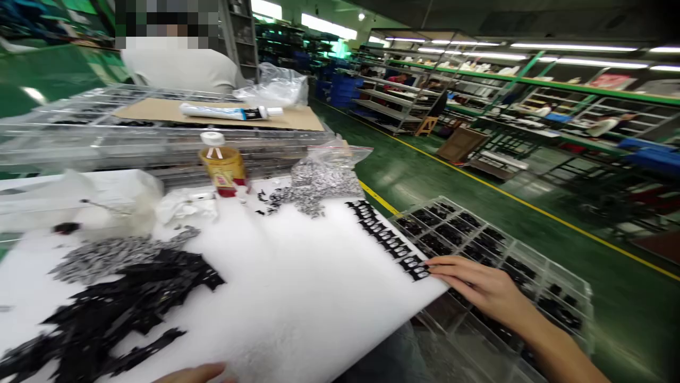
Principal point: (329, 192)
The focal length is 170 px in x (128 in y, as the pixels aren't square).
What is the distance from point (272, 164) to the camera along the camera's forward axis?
0.457 metres

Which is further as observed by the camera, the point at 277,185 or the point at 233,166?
the point at 277,185

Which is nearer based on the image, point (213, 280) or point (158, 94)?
point (213, 280)

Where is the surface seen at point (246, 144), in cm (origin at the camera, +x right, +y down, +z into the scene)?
(-19.0, -14.6, 38.5)

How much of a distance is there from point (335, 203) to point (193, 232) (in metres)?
0.282

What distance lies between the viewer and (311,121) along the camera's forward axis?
1.496ft

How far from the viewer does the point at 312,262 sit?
0.289 meters

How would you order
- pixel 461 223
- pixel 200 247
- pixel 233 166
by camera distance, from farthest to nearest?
1. pixel 461 223
2. pixel 233 166
3. pixel 200 247

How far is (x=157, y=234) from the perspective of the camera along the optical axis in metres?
0.285

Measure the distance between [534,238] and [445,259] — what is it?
97.61 inches

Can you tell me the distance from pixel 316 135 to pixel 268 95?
8.96 inches

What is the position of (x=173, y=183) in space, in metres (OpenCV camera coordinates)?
(-0.354, -0.026, 0.382)

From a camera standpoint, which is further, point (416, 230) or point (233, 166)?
point (416, 230)

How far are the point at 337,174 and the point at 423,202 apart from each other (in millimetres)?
1602

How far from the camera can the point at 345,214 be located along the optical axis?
38.6 centimetres

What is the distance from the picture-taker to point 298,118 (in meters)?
0.459

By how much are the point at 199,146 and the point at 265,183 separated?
172 millimetres

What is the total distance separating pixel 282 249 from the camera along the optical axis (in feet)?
0.990

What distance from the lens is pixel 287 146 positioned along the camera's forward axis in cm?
43.0

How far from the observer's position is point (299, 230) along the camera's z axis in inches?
13.28

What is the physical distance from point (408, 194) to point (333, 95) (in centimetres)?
381.9

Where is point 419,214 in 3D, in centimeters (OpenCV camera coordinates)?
(36.7, 11.7, 69.6)

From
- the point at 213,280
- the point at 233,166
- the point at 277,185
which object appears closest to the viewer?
the point at 213,280
